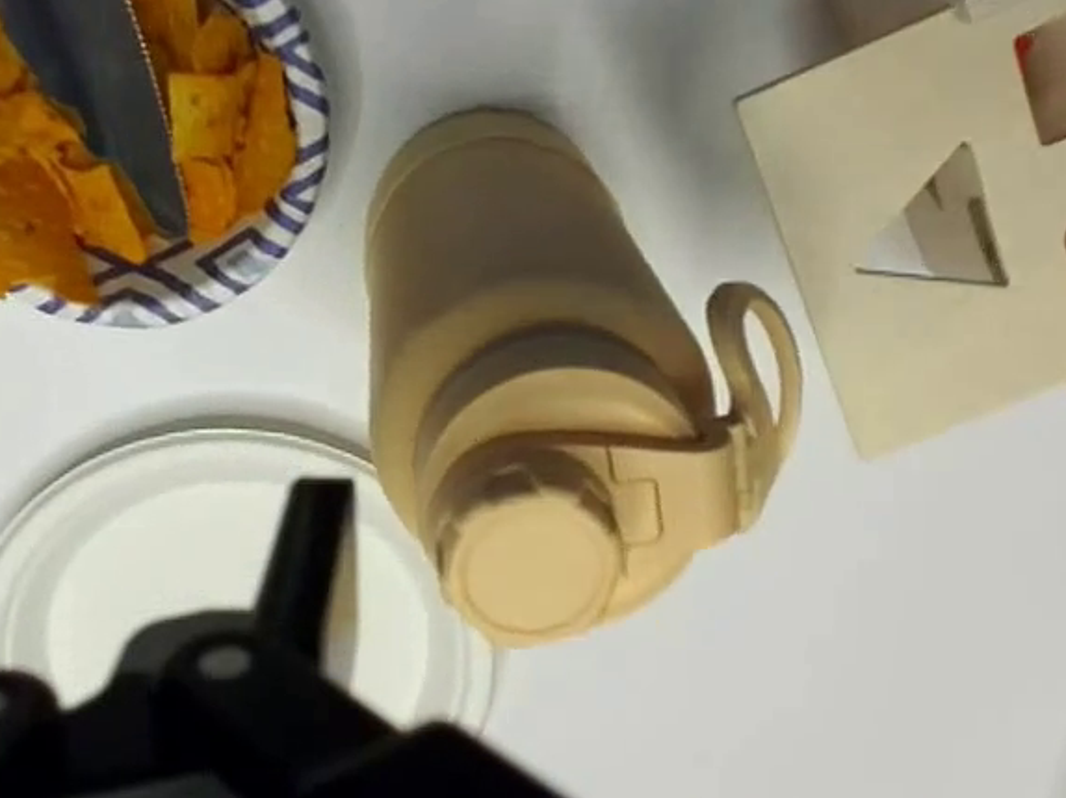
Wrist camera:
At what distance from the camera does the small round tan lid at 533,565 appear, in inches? The depth is 11.5 in.
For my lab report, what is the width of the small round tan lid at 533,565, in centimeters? roughly 3.8 cm
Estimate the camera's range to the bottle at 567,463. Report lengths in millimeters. 297 mm or so.
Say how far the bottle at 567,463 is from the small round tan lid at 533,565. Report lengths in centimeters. Looks like 2.3 cm.
